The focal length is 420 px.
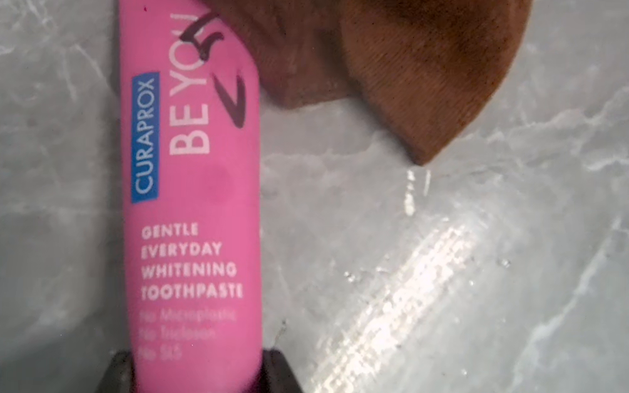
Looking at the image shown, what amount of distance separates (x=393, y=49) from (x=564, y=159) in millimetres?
62

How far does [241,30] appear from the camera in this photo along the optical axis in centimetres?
10.9

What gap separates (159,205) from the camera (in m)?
0.093

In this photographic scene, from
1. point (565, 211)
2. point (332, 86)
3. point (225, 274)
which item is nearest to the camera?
point (225, 274)

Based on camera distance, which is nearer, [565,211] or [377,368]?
[377,368]

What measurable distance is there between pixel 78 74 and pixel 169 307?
0.071 m

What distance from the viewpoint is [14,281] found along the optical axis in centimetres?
10.1

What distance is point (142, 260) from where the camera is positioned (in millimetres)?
92

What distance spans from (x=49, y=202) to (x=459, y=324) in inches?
4.66

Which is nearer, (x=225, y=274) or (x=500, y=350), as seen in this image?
(x=225, y=274)

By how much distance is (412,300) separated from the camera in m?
0.132

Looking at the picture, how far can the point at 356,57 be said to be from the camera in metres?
0.123

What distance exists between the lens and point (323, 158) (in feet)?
0.421

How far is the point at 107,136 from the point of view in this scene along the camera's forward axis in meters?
0.111

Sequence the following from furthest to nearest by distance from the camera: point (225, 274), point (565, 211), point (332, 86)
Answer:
point (565, 211) > point (332, 86) > point (225, 274)

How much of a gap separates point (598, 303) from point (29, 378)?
0.517ft

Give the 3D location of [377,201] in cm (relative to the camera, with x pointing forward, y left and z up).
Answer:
(13.2, -1.7, -0.1)

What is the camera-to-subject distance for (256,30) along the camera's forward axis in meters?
0.111

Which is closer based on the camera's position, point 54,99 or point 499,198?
point 54,99

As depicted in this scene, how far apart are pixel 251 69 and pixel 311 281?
5.7 cm

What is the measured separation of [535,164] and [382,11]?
0.209 ft

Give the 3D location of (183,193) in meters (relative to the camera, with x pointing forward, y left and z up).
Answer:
(0.094, 0.030, 0.001)

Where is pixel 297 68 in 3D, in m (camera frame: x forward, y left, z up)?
(0.118, 0.005, 0.034)
